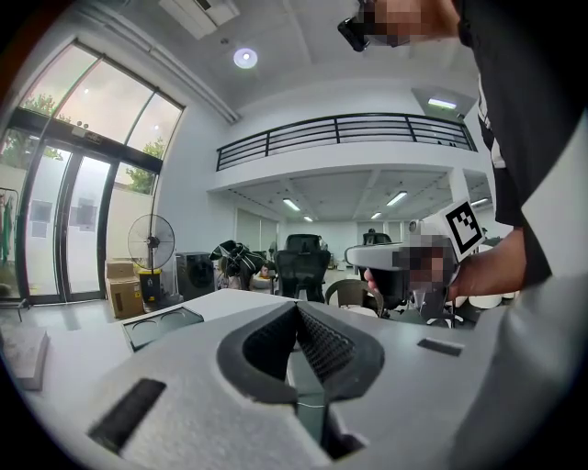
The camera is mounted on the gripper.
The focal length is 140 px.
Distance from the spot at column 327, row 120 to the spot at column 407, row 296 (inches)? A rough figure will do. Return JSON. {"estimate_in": 142}
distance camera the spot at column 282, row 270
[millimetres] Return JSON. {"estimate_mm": 1276}
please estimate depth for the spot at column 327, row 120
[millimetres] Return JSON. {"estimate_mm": 2563}
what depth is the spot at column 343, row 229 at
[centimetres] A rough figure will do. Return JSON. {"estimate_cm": 605}
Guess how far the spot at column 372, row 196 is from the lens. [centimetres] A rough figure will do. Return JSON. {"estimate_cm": 422}
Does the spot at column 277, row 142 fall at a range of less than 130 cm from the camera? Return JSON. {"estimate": false}
